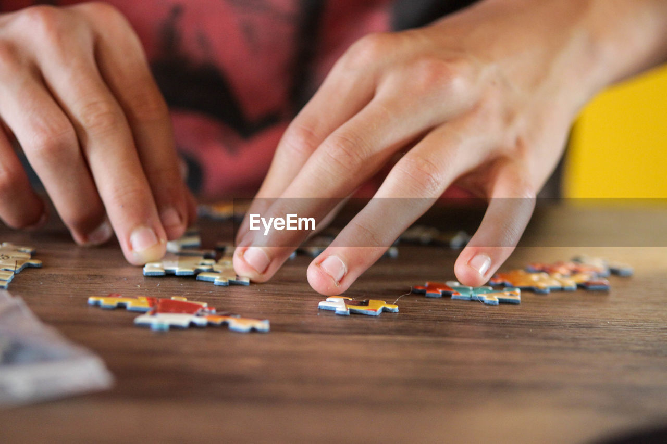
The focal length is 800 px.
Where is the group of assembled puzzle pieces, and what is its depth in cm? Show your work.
Location: (534, 281)
Endpoints: (412, 291), (630, 267)
Size in pixels = sqrt((630 - 412)^2 + (291 - 267)^2) = 219 px
Physical size: about 8.3 cm
Distance = focal length * physical size / size in pixels = 800 * 8.3 / 219 = 30.3 cm
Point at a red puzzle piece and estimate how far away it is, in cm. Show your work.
Location: (435, 290)
Endpoints: (412, 289), (460, 293)
Size in pixels = sqrt((460 - 412)^2 + (293 - 289)^2) = 48 px
Physical size: about 1.7 cm
Distance = focal length * physical size / size in pixels = 800 * 1.7 / 48 = 28.3 cm
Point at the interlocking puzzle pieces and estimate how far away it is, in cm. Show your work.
Location: (177, 313)
Endpoints: (88, 300), (268, 327)
Size in pixels = sqrt((268 - 88)^2 + (327 - 300)^2) = 182 px
Physical size: about 5.4 cm
Distance = focal length * physical size / size in pixels = 800 * 5.4 / 182 = 23.7 cm
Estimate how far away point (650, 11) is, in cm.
41.9
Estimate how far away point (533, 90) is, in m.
0.360
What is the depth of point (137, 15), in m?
0.431
